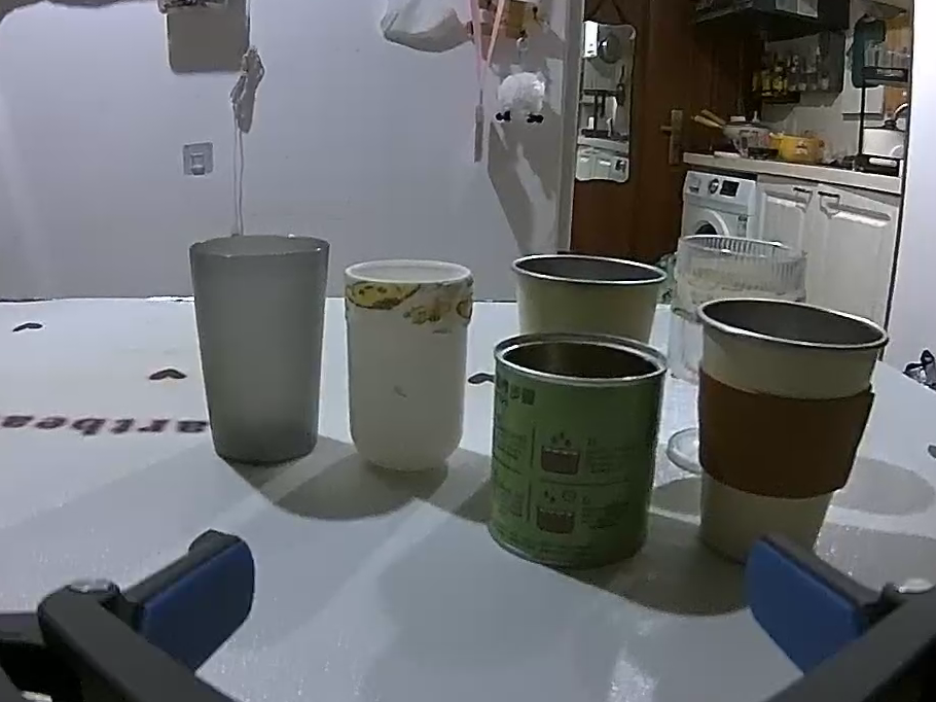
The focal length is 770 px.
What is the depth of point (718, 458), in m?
0.31
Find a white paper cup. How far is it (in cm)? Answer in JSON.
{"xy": [407, 309], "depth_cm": 35.8}
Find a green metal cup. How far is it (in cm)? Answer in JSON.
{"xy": [579, 401], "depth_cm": 29.4}
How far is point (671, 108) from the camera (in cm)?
345.4
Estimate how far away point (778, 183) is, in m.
2.57
